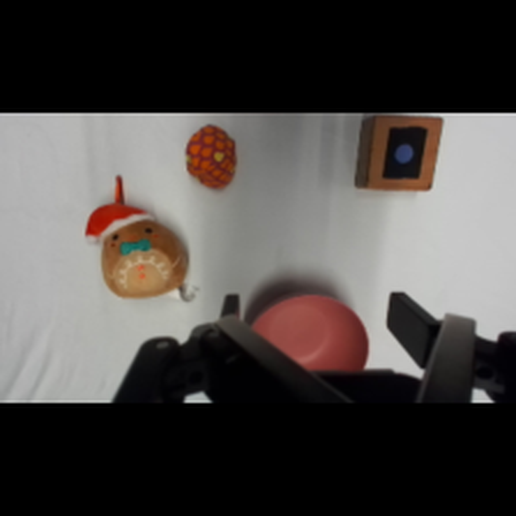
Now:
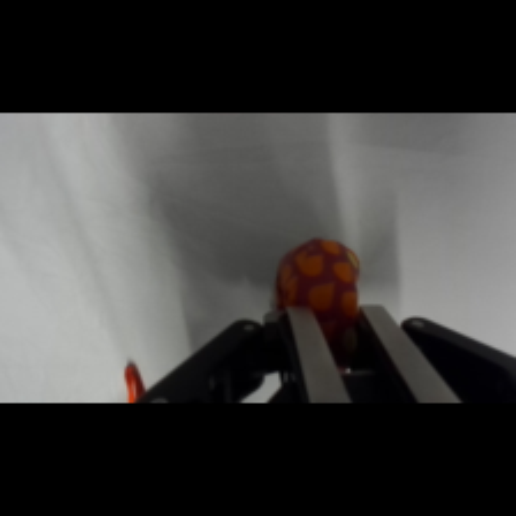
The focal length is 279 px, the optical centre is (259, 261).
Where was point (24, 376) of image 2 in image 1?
[66, 168]
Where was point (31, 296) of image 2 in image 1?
[81, 127]
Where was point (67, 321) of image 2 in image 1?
[95, 145]
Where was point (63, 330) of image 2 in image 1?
[92, 149]
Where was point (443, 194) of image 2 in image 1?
[277, 130]
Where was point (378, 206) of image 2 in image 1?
[248, 128]
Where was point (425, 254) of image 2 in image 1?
[266, 156]
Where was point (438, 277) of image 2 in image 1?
[271, 169]
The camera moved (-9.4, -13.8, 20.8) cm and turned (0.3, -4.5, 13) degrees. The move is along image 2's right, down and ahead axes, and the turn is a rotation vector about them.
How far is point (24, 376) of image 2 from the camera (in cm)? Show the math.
Match in image 1: (66, 168)
Lens distortion: small
Without the rotation = (66, 168) rotated by (-0.3, 4.5, -13) degrees = (82, 215)
Disparity in y = 215 − 376 = -161 px
Pixels from centre = 215 − 261 = -46 px
Depth = (focal length × move down − pixels from centre × move ahead) ÷ disparity = (279 × (-13.8) − (-46) × 20.8) ÷ (-161) = (-3850.2 − (-956.8)) ÷ (-161) = -2893.4 ÷ (-161) = 18.0 cm
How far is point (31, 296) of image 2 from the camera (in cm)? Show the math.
Match in image 1: (81, 127)
Lens distortion: small
Without the rotation = (81, 127) rotated by (-0.3, 4.5, -13) degrees = (87, 174)
Disparity in y = 174 − 296 = -122 px
Pixels from centre = 174 − 261 = -87 px
Depth = (focal length × move down − pixels from centre × move ahead) ÷ disparity = (279 × (-13.8) − (-87) × 20.8) ÷ (-122) = (-3850.2 − (-1809.6)) ÷ (-122) = -2040.6 ÷ (-122) = 16.7 cm
